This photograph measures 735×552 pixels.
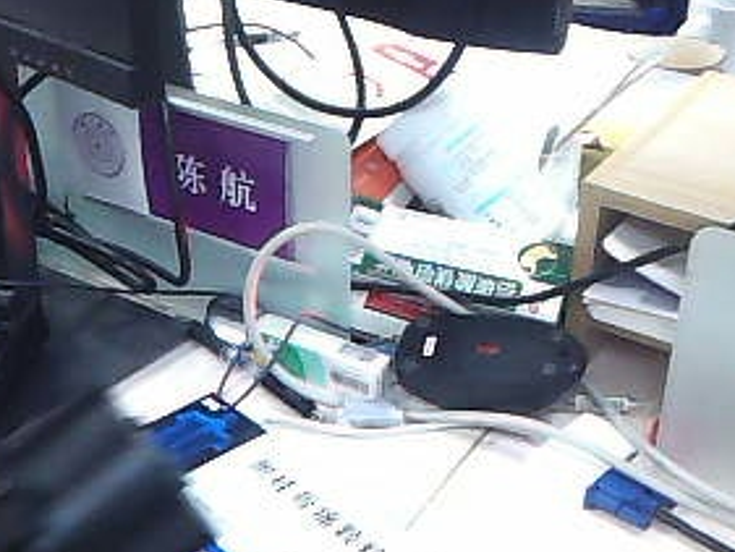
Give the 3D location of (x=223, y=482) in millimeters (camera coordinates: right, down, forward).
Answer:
(-76, 109, 620)

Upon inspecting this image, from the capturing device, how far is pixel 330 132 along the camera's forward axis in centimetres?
66.3

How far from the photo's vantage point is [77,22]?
0.485 m

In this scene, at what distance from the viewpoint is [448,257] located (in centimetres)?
73.0

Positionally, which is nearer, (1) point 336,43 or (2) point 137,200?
(2) point 137,200

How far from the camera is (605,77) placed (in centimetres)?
89.4

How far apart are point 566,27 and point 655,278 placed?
0.158 meters

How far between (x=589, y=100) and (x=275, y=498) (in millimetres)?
399

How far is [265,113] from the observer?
67.9cm

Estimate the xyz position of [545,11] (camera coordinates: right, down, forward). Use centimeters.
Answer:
(10.3, -15.3, 69.8)

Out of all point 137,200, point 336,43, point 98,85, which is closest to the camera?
point 98,85

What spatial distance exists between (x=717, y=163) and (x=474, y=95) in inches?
6.27

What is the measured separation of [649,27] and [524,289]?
47.99 inches

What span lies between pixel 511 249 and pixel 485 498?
165mm

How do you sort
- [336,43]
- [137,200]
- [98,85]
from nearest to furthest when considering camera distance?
[98,85] < [137,200] < [336,43]

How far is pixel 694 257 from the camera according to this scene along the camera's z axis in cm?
58.2

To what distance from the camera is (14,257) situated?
0.725 m

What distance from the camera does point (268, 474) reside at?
2.053ft

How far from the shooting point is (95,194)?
2.540 feet

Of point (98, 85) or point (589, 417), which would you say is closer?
point (98, 85)

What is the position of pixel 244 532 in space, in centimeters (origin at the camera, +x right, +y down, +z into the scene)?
(-6.1, 12.8, 58.9)

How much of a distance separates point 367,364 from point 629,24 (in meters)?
1.276
